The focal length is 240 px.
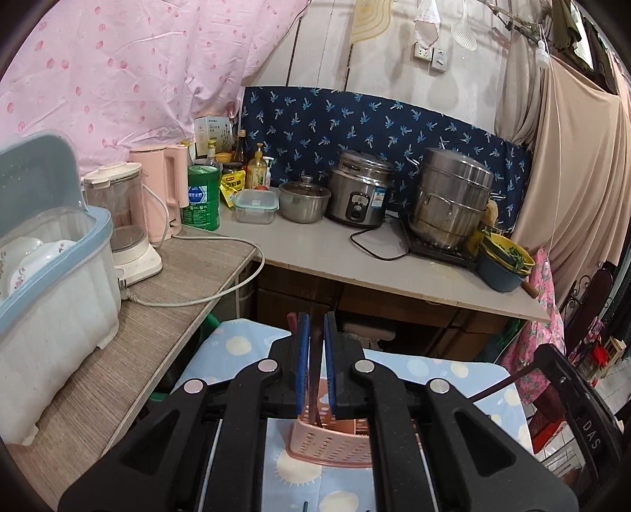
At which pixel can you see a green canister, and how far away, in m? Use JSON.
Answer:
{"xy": [202, 197], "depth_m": 0.606}

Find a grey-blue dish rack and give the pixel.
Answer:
[51,275]

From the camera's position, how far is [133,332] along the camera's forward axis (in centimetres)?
29.9

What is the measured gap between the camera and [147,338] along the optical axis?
11.78 inches

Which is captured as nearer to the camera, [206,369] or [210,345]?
[206,369]

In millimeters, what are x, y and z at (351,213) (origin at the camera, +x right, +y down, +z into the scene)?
(123, -149, 841)

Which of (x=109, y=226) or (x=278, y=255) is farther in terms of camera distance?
(x=278, y=255)

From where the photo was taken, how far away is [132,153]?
41.7cm

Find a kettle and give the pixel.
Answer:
[161, 193]

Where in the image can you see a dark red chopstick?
(314,377)

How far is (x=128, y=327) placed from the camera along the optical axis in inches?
11.86

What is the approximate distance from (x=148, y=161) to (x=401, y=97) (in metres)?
1.074

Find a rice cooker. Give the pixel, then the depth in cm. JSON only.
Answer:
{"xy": [361, 193], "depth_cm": 80.5}

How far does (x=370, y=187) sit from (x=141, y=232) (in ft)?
2.304

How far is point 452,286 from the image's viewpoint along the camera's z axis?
2.125 feet

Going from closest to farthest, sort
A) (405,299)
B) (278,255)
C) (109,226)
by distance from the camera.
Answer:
(109,226)
(278,255)
(405,299)

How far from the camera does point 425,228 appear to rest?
767 millimetres

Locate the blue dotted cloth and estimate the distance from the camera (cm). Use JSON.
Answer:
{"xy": [236, 346], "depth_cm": 40.7}

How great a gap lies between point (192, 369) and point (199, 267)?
226mm

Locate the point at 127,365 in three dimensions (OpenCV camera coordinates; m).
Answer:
(-0.276, 0.161, 0.246)

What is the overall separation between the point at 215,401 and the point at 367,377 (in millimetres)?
50

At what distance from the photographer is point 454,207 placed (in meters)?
0.670

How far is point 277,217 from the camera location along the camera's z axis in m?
0.846
